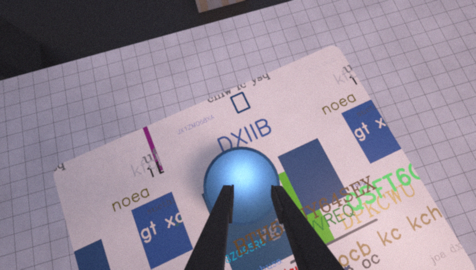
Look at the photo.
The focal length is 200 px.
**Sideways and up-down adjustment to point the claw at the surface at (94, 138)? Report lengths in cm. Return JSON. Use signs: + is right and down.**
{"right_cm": -20.5, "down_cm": -2.1}

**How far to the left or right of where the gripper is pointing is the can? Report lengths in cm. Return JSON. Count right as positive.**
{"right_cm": -0.3}

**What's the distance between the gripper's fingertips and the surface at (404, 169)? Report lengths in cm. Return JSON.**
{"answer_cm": 21.6}

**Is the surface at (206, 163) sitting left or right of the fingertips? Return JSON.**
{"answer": "left"}

